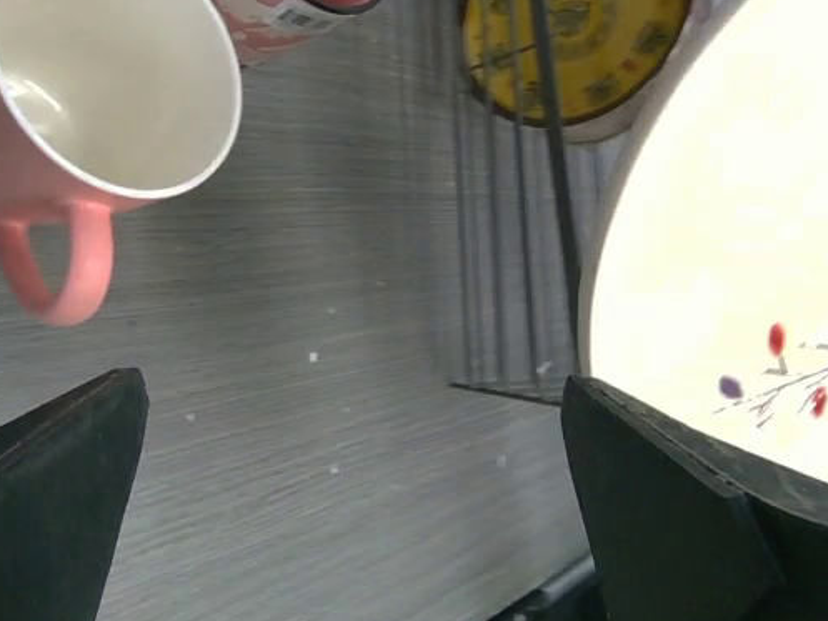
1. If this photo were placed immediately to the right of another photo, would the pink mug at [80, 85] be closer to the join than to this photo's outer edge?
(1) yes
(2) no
1
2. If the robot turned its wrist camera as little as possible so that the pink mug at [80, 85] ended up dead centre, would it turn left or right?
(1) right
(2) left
2
